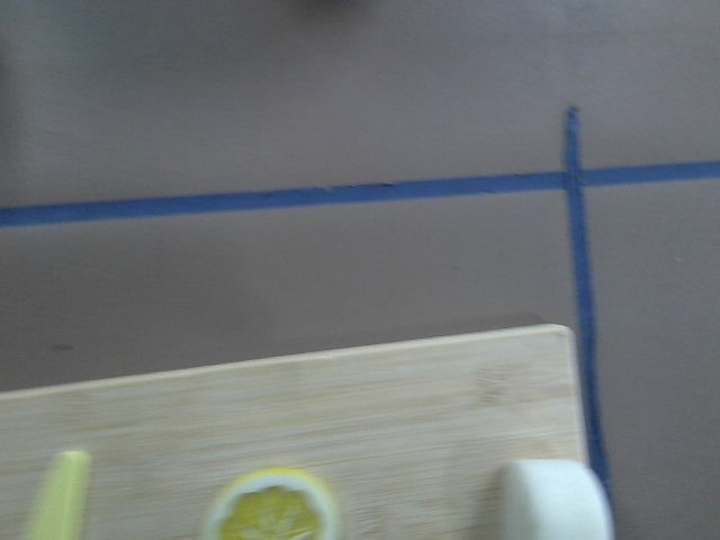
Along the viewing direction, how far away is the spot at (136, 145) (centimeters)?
Looks like 26.6 cm.
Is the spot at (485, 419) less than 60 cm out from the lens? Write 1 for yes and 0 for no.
1
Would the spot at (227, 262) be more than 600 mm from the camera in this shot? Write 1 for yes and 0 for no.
0
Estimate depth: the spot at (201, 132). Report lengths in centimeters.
26.9 cm from the camera.
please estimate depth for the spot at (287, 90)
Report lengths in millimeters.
The depth is 274 mm.
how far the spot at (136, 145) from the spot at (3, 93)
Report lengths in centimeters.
Close to 7.1 cm.
